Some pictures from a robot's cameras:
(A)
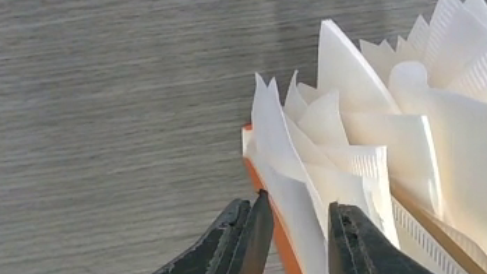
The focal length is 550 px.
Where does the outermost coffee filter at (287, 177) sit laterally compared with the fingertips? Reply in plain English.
From here, 0.003 meters to the left.
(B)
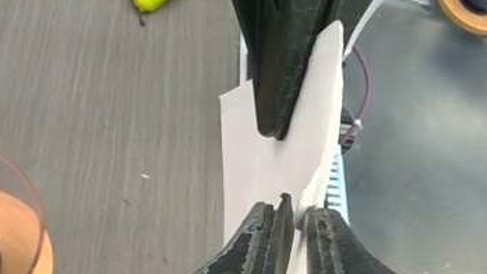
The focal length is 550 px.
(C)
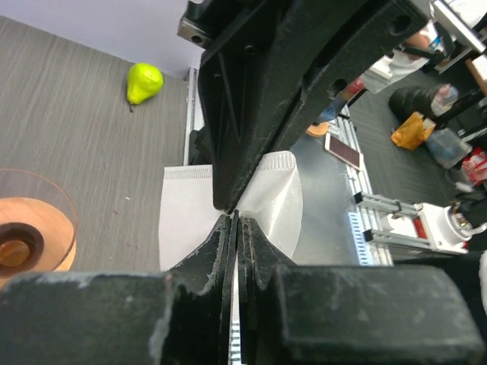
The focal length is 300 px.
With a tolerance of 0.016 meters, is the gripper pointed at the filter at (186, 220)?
nope
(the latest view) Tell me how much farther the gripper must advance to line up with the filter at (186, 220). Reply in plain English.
Roughly 0.011 meters.
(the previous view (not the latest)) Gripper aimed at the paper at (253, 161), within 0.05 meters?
yep
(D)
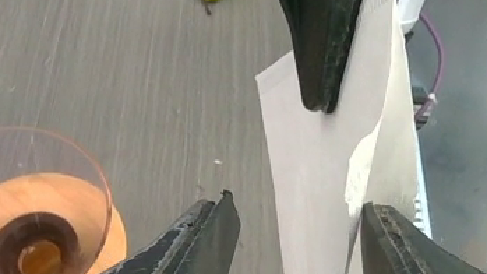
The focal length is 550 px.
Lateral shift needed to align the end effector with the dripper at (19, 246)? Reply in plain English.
Roughly 0.196 meters to the left for the dripper at (19, 246).
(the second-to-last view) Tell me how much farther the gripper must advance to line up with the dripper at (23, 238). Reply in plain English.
Close to 0.084 meters.
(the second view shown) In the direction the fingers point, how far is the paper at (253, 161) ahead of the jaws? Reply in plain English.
Around 0.042 meters to go.
